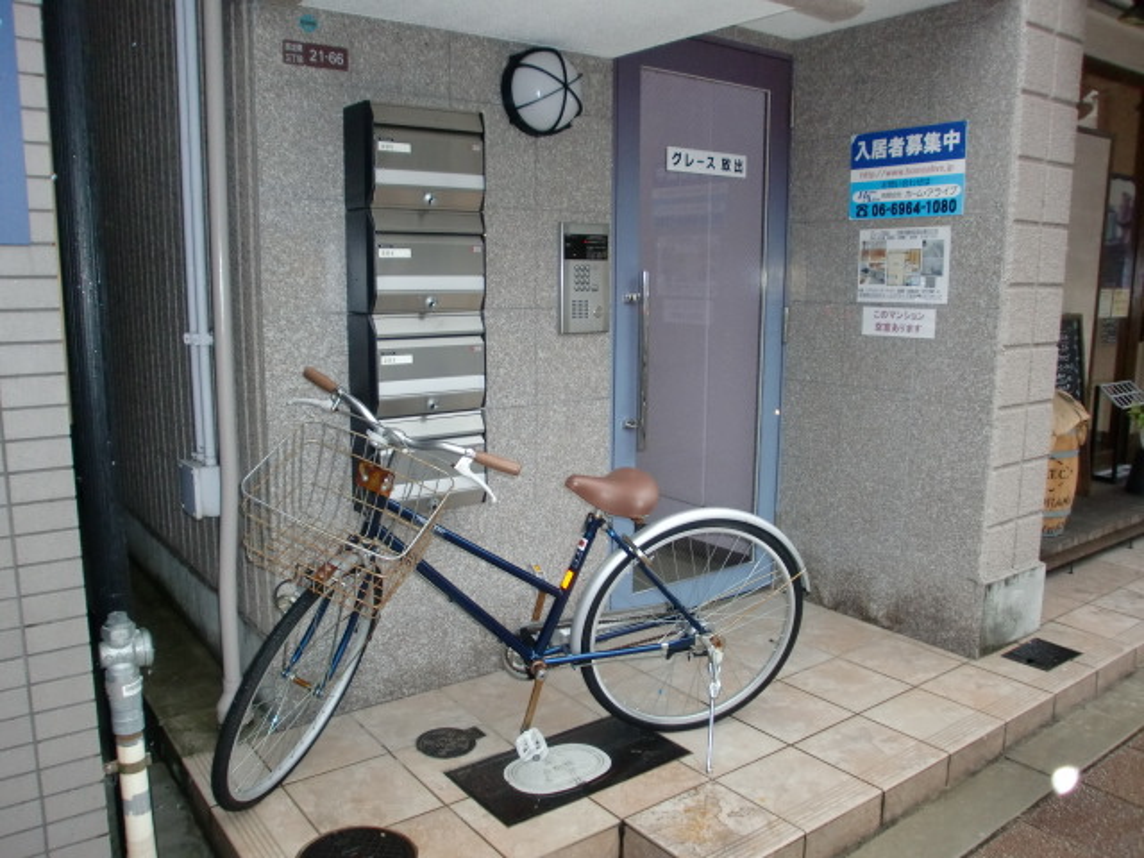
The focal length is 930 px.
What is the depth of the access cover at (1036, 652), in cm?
319.4
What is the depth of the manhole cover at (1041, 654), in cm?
319.4
